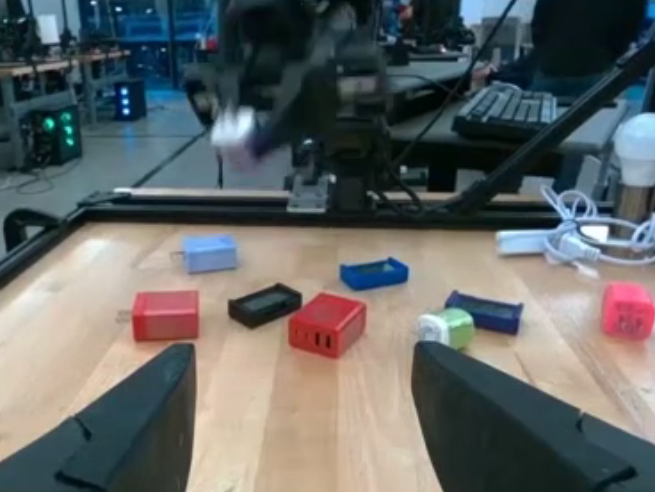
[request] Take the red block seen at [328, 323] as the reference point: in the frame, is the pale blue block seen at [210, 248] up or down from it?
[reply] up
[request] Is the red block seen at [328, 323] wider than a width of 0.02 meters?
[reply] Yes.
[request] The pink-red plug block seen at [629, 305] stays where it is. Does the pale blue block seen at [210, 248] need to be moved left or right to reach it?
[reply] right
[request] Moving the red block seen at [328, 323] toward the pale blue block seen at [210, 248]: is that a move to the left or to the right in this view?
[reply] left
